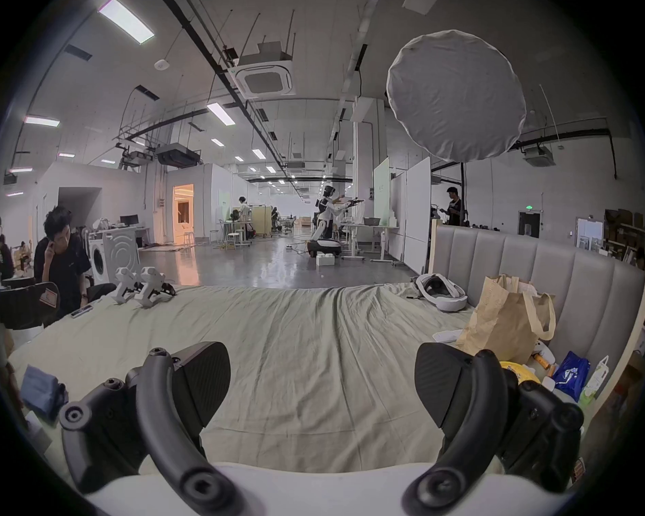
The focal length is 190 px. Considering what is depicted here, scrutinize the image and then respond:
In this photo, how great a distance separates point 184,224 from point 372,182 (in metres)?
6.79

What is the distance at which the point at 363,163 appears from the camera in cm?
551.8

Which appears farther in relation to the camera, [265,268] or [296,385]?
[265,268]

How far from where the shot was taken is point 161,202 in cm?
536.3

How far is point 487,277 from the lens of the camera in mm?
370

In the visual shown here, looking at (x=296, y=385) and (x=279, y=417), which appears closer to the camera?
(x=279, y=417)

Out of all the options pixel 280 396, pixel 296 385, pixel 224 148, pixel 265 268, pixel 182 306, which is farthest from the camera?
pixel 224 148

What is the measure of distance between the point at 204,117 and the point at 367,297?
24.154ft

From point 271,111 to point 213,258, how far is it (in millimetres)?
5297

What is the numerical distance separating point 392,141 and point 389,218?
430.5 centimetres

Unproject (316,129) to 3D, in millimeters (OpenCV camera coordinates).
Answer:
(-222, -4738, 6158)

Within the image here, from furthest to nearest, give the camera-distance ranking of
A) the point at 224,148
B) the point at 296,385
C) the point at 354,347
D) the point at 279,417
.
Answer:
the point at 224,148, the point at 354,347, the point at 296,385, the point at 279,417

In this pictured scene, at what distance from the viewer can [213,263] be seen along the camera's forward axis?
3.68 meters

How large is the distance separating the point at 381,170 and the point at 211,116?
5.70 metres

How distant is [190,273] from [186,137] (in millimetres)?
5422

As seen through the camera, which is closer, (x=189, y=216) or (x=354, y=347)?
(x=354, y=347)

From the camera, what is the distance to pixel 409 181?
2985 mm

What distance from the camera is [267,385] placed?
1.204 ft

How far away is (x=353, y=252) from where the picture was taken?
3902mm

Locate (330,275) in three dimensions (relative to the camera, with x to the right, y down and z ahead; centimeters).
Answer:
(12.0, 26.5, 294.8)

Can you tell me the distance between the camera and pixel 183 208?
19.504 feet

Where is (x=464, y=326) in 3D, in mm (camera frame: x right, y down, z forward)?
(515, 249, 556)

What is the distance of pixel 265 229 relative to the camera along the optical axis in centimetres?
665.0
